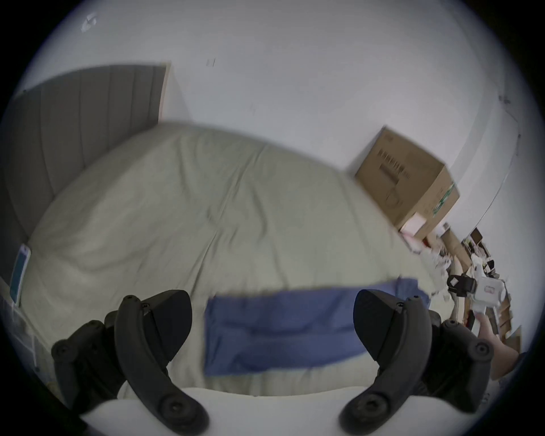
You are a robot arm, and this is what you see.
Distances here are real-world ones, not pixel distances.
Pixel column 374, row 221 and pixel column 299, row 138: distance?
28.0in.
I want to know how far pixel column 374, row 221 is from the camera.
28.1in.
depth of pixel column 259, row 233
14.8in.
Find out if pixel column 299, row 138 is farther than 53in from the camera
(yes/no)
No.
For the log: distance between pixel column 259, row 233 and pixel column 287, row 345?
9.7in.
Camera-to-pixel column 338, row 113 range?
34.4in.
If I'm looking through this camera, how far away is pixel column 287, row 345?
8.6in.
